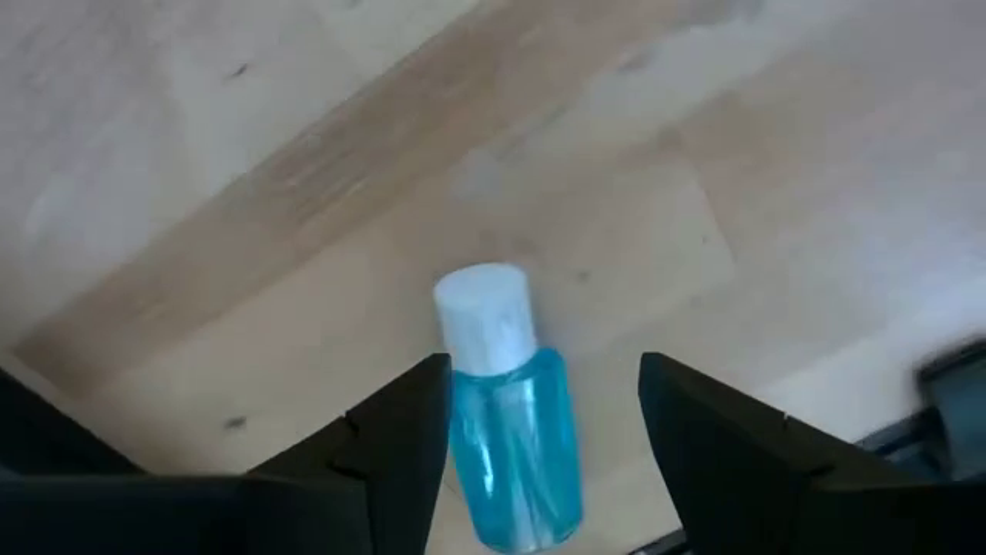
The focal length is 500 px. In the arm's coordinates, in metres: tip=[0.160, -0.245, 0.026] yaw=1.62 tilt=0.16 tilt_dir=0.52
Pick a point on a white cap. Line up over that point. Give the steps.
White cap: pixel (487, 319)
Spot straight below the gripper: (526, 303)
Gap right in the picture ≈ -0.011 m
Gap up in the picture ≈ -0.002 m
Picture right, in the arm's axes = (cos(yaw), sin(yaw)) = (cos(1.62), sin(1.62)) = (-0.049, 0.999)
Picture up, in the arm's axes = (-sin(yaw), cos(yaw)) = (-0.999, -0.049)
Move = gap right × picture right + gap up × picture up = -0.011 × (-0.049, 0.999) + (-0.002) × (-0.999, -0.049) = (0.003, -0.011) m
Target = tip + move = (0.160, -0.245) + (0.003, -0.011) = (0.163, -0.256) m
Length of the move = √(0.003² + (-0.011)²) = 0.011 m
Lined up to begin with (within 0.02 m)? 0.011 < 0.02, so yes
